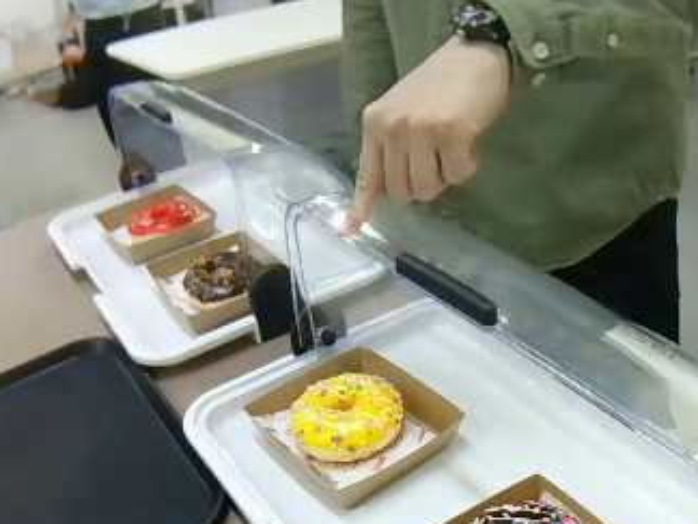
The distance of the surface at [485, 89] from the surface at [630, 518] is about 13 inches.
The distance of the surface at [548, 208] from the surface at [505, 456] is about 12 inches.
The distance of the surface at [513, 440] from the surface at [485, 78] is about 11 inches.
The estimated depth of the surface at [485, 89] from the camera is 21 inches.
